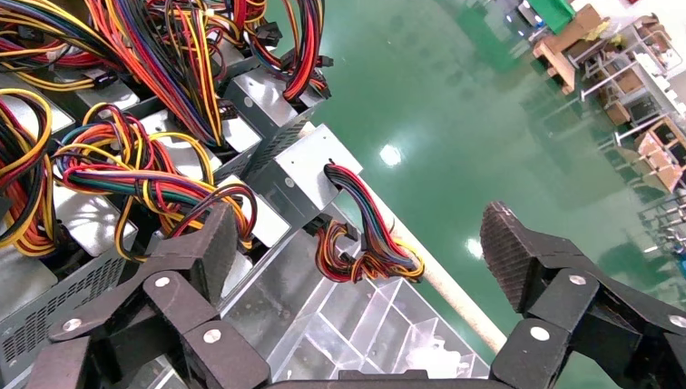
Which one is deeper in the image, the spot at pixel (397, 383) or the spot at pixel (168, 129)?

spot at pixel (168, 129)

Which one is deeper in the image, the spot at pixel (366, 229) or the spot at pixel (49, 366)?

spot at pixel (366, 229)

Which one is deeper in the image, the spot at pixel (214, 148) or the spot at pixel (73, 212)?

spot at pixel (214, 148)

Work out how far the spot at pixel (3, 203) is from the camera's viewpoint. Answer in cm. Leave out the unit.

15.3

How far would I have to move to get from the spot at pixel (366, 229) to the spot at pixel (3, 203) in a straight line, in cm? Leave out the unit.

28.2

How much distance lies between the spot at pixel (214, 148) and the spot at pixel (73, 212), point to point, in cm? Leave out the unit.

12.0

